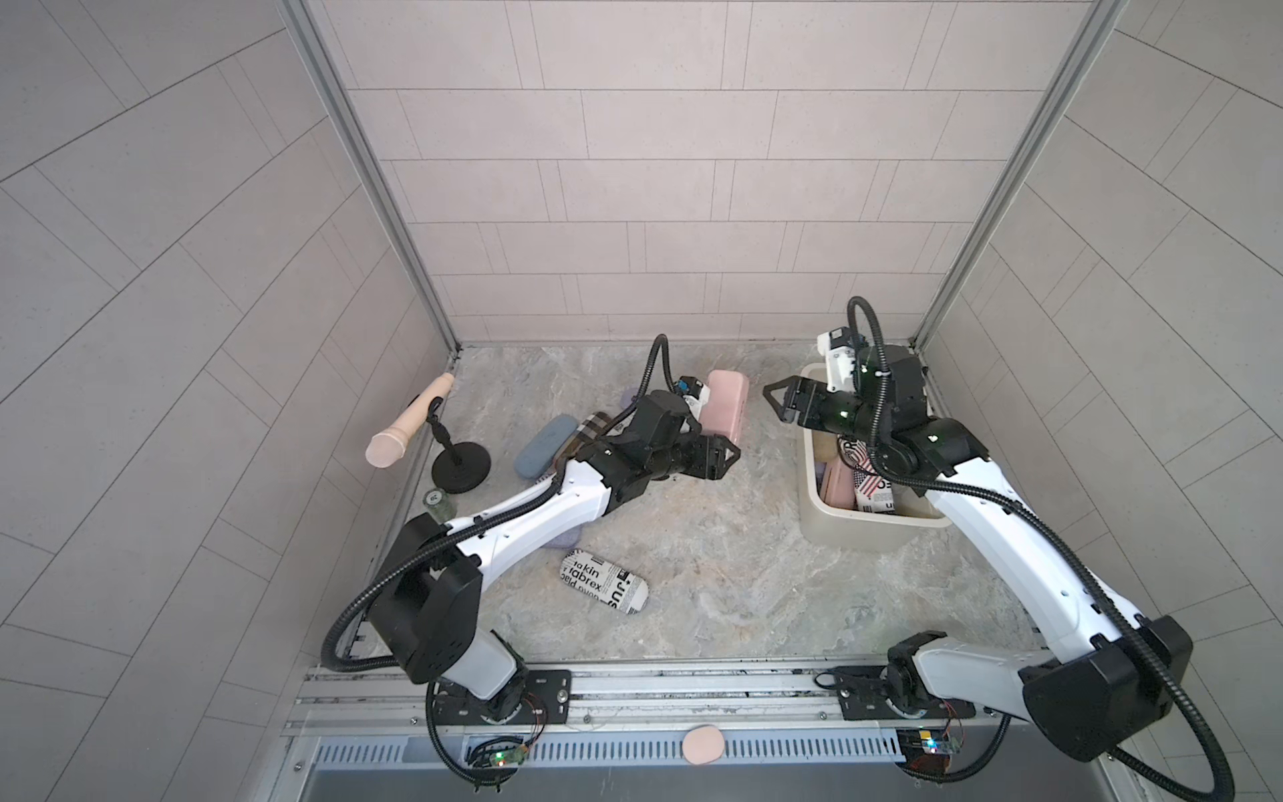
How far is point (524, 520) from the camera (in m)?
0.49
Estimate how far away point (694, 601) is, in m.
0.83
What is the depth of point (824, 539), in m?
0.90
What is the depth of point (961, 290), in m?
1.10
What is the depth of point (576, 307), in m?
1.18
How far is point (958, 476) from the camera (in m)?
0.50
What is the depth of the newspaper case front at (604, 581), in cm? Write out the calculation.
True size ≈ 16.1 cm
Edges: (563, 558), (646, 604)
Size in the image = sqrt((646 - 563)^2 + (604 - 558)^2) = 95 px
Focal length ≈ 490 px
Distance from the camera = focal length * true size / size in the image = 490 * 16.1 / 95 = 83.0 cm
